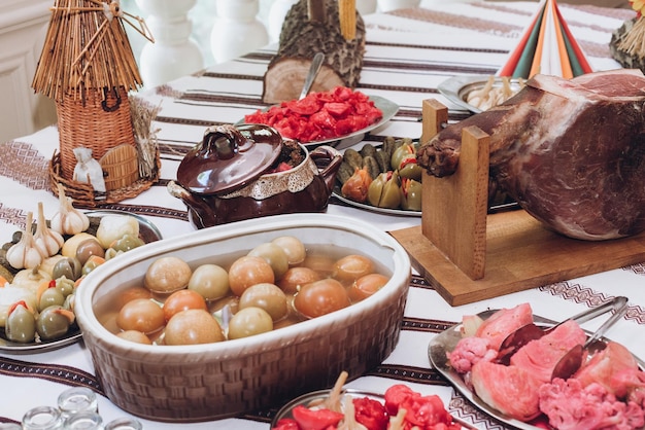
the white ceramic basket-weave bowl at pixel (248,356) / the ceramic pot lid at pixel (229,157) larger: white ceramic basket-weave bowl
the white ceramic basket-weave bowl at pixel (248,356)_width (meters): 0.21
the brown ceramic pot at pixel (246,178) len (meters): 0.22
closer to camera (the plate of red pepper at pixel (366,410) vs the brown ceramic pot at pixel (246,178)): plate of red pepper
the white ceramic basket-weave bowl at pixel (248,356)/the ceramic pot lid at pixel (229,157) closer to camera: white ceramic basket-weave bowl
